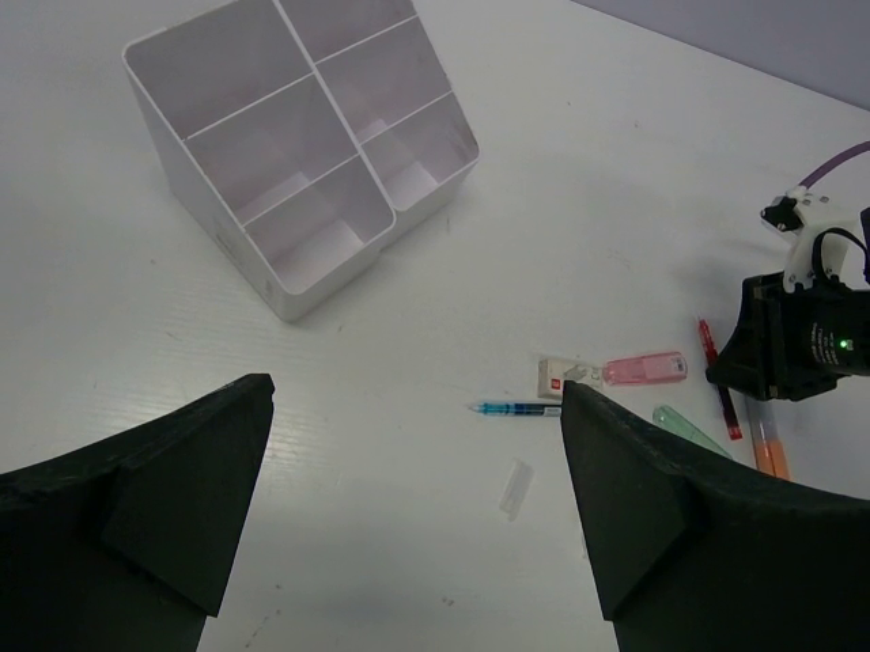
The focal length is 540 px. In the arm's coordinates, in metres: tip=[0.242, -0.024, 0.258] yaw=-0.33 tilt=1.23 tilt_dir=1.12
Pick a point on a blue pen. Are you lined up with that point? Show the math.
Blue pen: at (484, 408)
Where the gripper would land if it went straight down: (315, 463)
Gap right in the image: about 0.127 m
Gap up in the image: about 0.047 m
Image right, in the arm's axes = (cos(yaw), sin(yaw)) = (cos(-0.33), sin(-0.33)) = (0.946, -0.324)
Image up, in the arm's axes = (-sin(yaw), cos(yaw)) = (0.324, 0.946)
Move = gap right * image right + gap up * image up = 0.127 * (0.946, -0.324) + 0.047 * (0.324, 0.946) = (0.135, 0.003) m
Target = tip + move = (0.242, -0.024) + (0.135, 0.003) = (0.377, -0.021) m
Distance to move = sqrt(0.135^2 + 0.003^2) = 0.135 m
Lined up (within 0.02 m)? 0.135 >= 0.02, so no
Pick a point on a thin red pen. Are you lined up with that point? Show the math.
Thin red pen: at (729, 413)
Where the gripper would land if it went straight down: (315, 463)
Gap right in the image: about 0.372 m
Gap up in the image: about 0.057 m
Image right, in the arm's axes = (cos(yaw), sin(yaw)) = (cos(-0.33), sin(-0.33)) = (0.946, -0.324)
Image up, in the arm's axes = (-sin(yaw), cos(yaw)) = (0.324, 0.946)
Move = gap right * image right + gap up * image up = 0.372 * (0.946, -0.324) + 0.057 * (0.324, 0.946) = (0.370, -0.067) m
Target = tip + move = (0.242, -0.024) + (0.370, -0.067) = (0.612, -0.091) m
Distance to move = sqrt(0.370^2 + (-0.067)^2) = 0.376 m
Lined up (within 0.02 m)? 0.376 >= 0.02, so no
